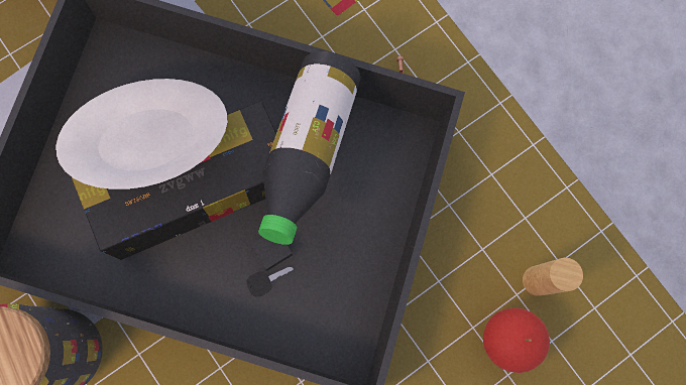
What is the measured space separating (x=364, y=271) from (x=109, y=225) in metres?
0.251

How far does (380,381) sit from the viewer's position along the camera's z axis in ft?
1.800

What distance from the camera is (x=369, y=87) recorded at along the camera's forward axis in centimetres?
64.9

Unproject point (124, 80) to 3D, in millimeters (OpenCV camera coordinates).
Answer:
(-232, -119, 668)

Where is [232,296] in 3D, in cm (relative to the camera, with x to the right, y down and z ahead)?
(-11.1, 10.5, 62.6)

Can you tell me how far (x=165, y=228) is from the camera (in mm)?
583

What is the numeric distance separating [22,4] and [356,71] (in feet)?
1.256

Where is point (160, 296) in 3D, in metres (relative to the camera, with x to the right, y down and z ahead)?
(-0.182, 0.104, 0.621)

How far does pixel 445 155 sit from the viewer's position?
0.598 metres

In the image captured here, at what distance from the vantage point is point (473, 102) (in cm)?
69.3

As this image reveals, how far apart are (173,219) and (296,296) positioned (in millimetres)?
148

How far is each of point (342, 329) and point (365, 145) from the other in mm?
192

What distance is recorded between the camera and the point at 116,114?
598mm

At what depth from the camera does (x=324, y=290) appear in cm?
63.4

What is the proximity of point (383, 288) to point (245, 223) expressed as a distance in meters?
0.156

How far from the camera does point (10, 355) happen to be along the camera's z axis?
18.42 inches

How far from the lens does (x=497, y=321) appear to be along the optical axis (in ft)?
1.971
